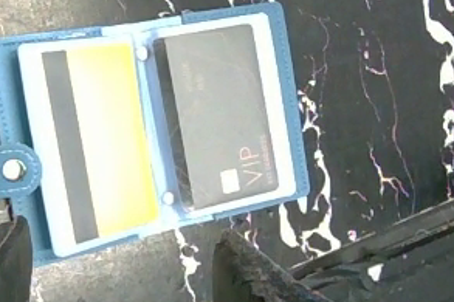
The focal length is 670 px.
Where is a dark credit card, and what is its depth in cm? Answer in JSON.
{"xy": [209, 73], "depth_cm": 32.8}
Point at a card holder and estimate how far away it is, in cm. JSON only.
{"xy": [14, 168], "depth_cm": 27.3}
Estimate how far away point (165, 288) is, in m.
0.337
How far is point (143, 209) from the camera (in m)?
0.317
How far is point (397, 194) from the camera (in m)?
0.404
